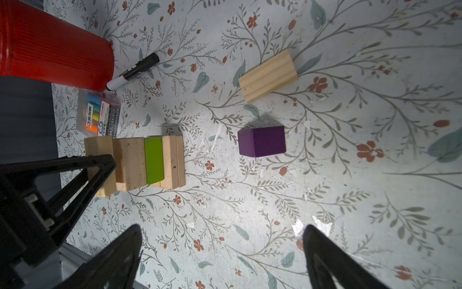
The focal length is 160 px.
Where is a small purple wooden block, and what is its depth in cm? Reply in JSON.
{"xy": [262, 141], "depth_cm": 17.7}
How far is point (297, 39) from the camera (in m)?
0.175
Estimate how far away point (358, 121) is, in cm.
15.5
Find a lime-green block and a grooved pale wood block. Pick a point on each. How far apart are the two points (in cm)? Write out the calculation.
Lime-green block: at (153, 142), depth ≈ 22.5 cm
Grooved pale wood block: at (276, 72), depth ≈ 17.4 cm
Gap across the image ≈ 17.0 cm
Depth gap = 22.5 − 17.4 = 5.1 cm
Distance = √(gap across the image² + depth gap²) = √(17.0² + 5.1²) = 17.7 cm
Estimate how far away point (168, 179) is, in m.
0.240
